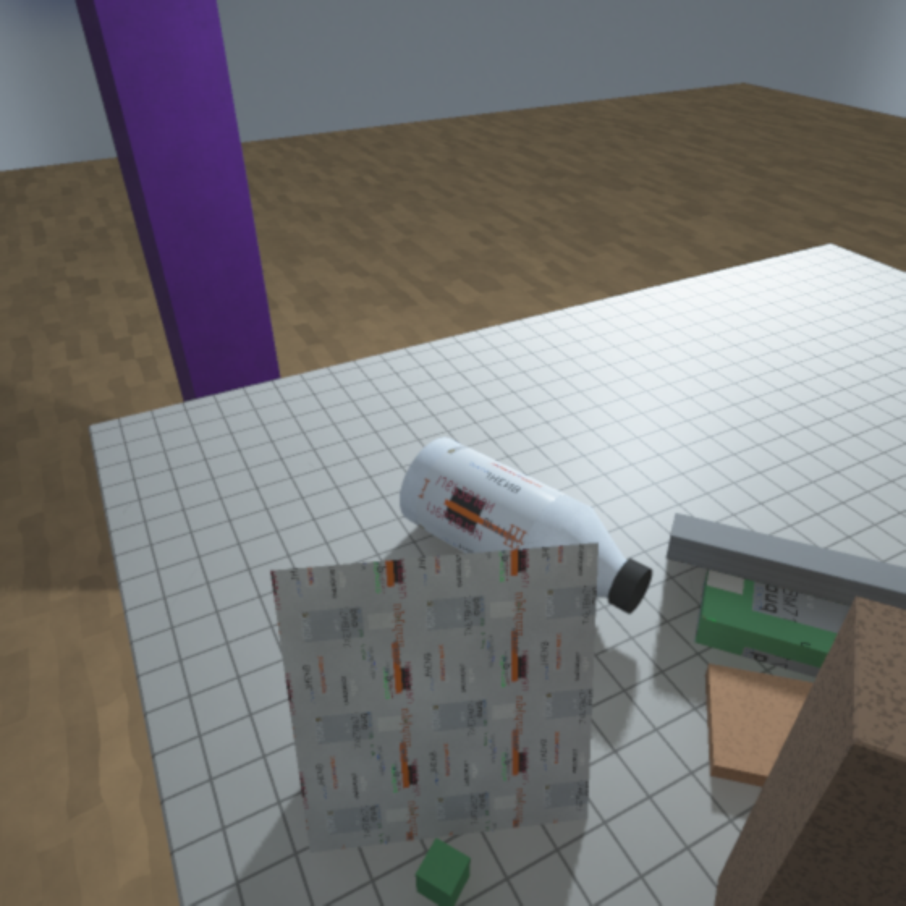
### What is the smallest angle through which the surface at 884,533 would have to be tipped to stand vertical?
90 deg.

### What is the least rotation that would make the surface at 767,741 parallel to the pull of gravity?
90 deg.

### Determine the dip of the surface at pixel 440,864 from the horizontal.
0 deg.

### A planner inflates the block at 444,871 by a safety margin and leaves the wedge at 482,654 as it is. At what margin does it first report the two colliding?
0.8 centimeters.

